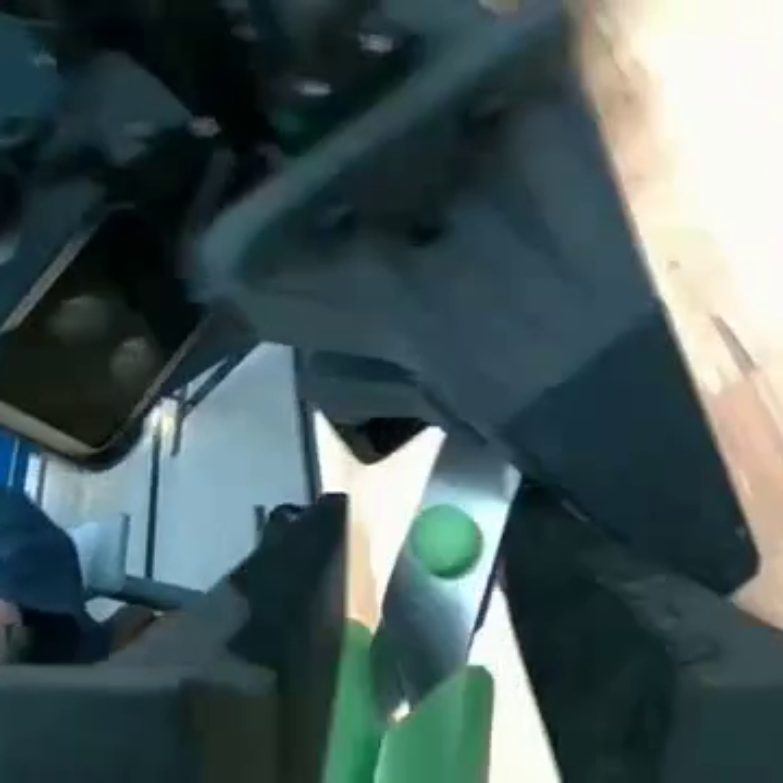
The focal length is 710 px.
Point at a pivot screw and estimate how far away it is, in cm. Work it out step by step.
Pixel: (444, 540)
Endpoints: (418, 514), (474, 569)
Span in the image = sqrt((474 - 418)**2 + (569 - 514)**2) = 78 px
Real span ~ 1.2 cm
Depth = focal length * real span / span in the image = 710 * 1.2 / 78 = 10.9 cm
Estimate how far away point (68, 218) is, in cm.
11.6
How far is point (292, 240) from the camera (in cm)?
9.3
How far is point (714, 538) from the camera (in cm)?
9.3
